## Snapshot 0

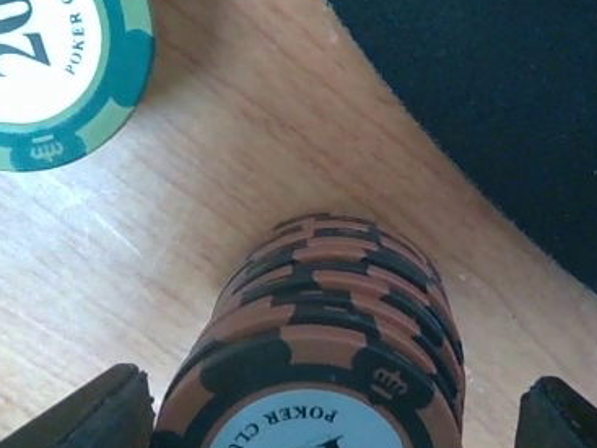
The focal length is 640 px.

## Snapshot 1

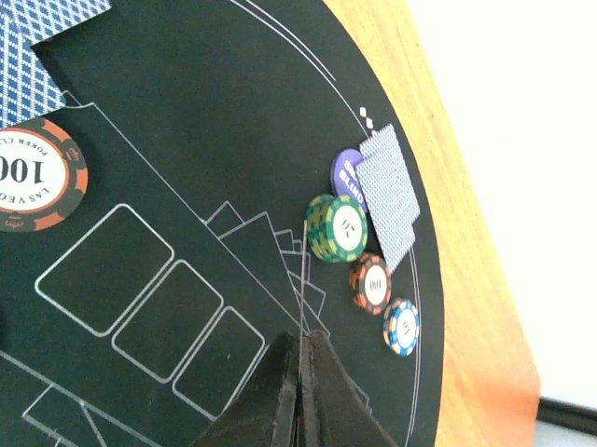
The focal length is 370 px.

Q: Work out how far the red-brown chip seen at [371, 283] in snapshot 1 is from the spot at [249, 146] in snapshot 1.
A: Straight line: 12.7cm.
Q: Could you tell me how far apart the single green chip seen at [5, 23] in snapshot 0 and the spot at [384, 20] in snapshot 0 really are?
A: ~5.9cm
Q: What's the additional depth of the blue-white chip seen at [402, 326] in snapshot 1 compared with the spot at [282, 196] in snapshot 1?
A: Depth difference is 6.5cm.
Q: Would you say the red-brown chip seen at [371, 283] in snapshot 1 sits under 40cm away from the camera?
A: yep
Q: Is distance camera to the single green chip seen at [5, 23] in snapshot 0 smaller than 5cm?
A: nope
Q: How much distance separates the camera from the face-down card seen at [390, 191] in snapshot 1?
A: Somewhere near 29.5cm.
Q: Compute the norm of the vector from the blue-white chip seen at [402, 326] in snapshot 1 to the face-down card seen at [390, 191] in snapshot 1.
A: About 10.7cm apart.
